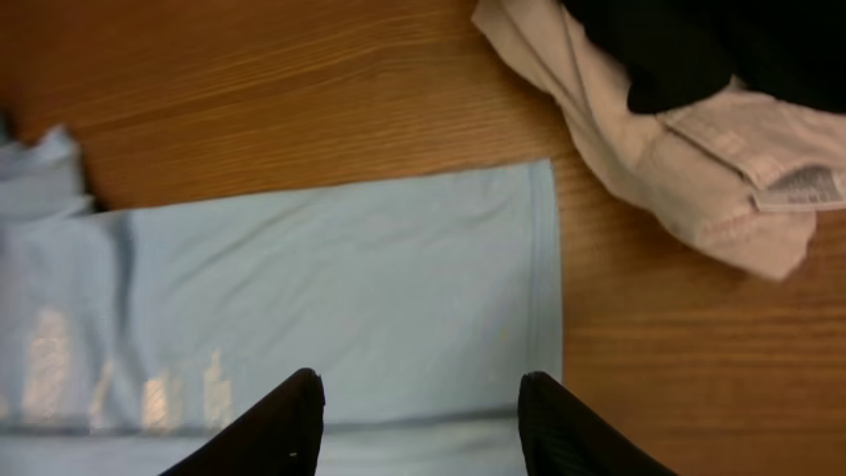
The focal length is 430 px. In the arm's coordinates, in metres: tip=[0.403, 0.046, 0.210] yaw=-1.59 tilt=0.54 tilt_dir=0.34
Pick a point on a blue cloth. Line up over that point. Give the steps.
Blue cloth: at (380, 283)
Going straight down, the gripper lands at: (483, 307)
Error right in the picture ≈ -0.077 m
Error up in the picture ≈ 0.016 m
Picture right, in the arm's axes = (cos(yaw), sin(yaw)) = (cos(-1.59), sin(-1.59)) = (-0.019, -1.000)
Picture up, in the arm's axes = (-sin(yaw), cos(yaw)) = (1.000, -0.019)
Move = error right * picture right + error up * picture up = -0.077 * (-0.019, -1.000) + 0.016 * (1.000, -0.019) = (0.017, 0.077) m
New position = tip + move = (0.403, 0.046) + (0.017, 0.077) = (0.420, 0.123) m
Distance to move = sqrt(0.017^2 + 0.077^2) = 0.079 m
Lined up to begin with (within 0.02 m)? 0.079 >= 0.02, so no
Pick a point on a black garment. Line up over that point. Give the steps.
Black garment: at (682, 41)
Going straight down, the gripper lands at: (483, 307)
Error right in the picture ≈ 0.091 m
Error up in the picture ≈ 0.122 m
Picture right, in the arm's axes = (cos(yaw), sin(yaw)) = (cos(-1.59), sin(-1.59)) = (-0.019, -1.000)
Picture up, in the arm's axes = (-sin(yaw), cos(yaw)) = (1.000, -0.019)
Move = error right * picture right + error up * picture up = 0.091 * (-0.019, -1.000) + 0.122 * (1.000, -0.019) = (0.120, -0.093) m
New position = tip + move = (0.403, 0.046) + (0.120, -0.093) = (0.523, -0.047) m
Distance to move = sqrt(0.120^2 + (-0.093)^2) = 0.152 m
Lined up to begin with (within 0.02 m)? 0.152 >= 0.02, so no
